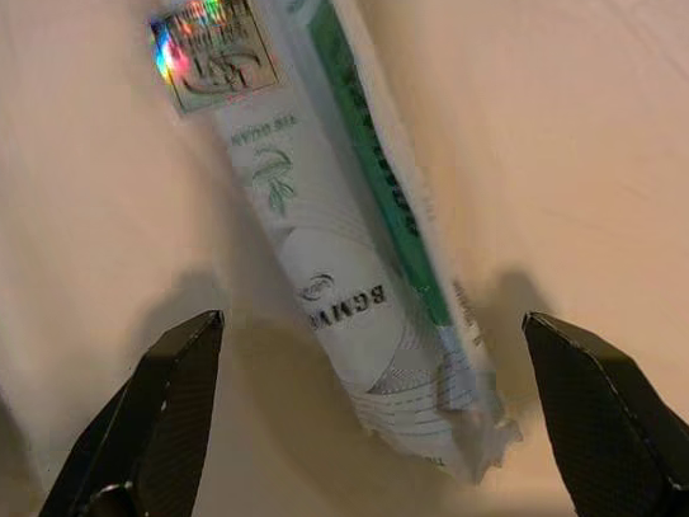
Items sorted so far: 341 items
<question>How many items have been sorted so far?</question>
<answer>A total of 341 items have been sorted so far.</answer>
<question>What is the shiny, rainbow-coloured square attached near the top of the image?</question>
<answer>A holographic sticker</answer>
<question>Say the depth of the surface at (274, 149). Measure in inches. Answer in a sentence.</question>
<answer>The depth is 4.4 in.</answer>
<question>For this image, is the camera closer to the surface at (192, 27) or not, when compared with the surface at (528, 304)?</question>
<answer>yes</answer>
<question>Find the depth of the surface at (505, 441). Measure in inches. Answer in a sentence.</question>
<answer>It's roughly 4.8 in from the lens.</answer>
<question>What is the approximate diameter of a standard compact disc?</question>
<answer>A standard compact disc is approximately 12 centimetres in diameter.</answer>
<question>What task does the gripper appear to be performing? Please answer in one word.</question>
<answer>Grasping</answer>
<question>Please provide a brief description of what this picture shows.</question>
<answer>A white and green printed packet with a shiny holographic sticker lies on a pale surface between two dark gripper fingers.</answer>
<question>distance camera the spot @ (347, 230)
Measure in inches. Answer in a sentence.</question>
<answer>The depth is 4.5 in.</answer>
